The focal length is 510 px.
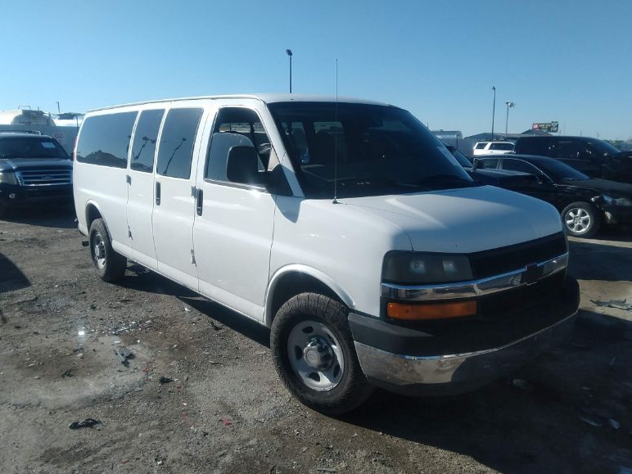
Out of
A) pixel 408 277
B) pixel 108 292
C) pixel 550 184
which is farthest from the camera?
pixel 550 184

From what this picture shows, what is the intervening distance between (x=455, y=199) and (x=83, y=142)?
5.59 metres

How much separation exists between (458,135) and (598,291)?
44776 mm

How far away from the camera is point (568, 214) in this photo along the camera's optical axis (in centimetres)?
1026

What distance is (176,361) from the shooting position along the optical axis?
4.46 metres

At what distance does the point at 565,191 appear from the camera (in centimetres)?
1027

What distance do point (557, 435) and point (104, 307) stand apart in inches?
187

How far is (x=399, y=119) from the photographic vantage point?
461 cm

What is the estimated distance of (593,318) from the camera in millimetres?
5456

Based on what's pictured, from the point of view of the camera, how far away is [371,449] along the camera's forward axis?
10.5ft

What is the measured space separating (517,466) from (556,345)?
33.7 inches

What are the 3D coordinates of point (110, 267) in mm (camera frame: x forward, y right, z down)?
(6530, -2631, 388)

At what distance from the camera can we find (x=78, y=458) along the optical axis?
10.2ft

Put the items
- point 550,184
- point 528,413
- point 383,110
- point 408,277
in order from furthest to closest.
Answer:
point 550,184
point 383,110
point 528,413
point 408,277

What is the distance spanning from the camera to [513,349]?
10.1ft

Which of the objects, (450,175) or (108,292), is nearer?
(450,175)

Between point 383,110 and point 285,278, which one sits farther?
point 383,110

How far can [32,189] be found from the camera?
1176cm

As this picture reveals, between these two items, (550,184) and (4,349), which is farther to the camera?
(550,184)

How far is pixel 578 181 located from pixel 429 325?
9.13 m

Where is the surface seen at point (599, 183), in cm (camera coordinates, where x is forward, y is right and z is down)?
(1040, 576, -108)

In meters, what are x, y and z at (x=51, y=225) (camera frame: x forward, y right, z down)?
(11.28, -5.88, -0.26)

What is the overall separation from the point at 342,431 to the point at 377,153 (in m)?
2.10
